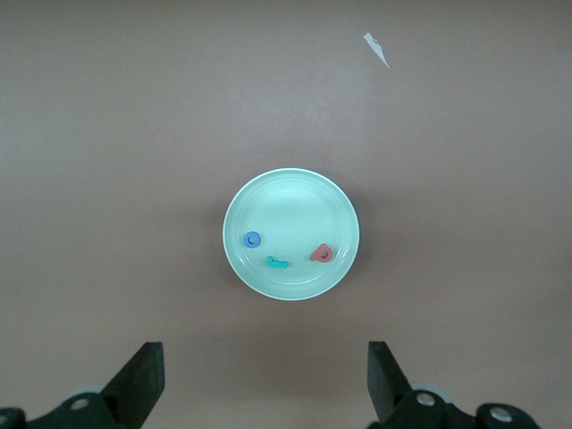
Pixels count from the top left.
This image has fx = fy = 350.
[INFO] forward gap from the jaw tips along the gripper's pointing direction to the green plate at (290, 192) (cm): 35.4
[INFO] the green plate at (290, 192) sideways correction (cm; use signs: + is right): 1.3
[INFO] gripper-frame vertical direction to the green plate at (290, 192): up
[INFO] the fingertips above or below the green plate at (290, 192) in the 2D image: below
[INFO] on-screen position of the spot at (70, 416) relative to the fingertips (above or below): below
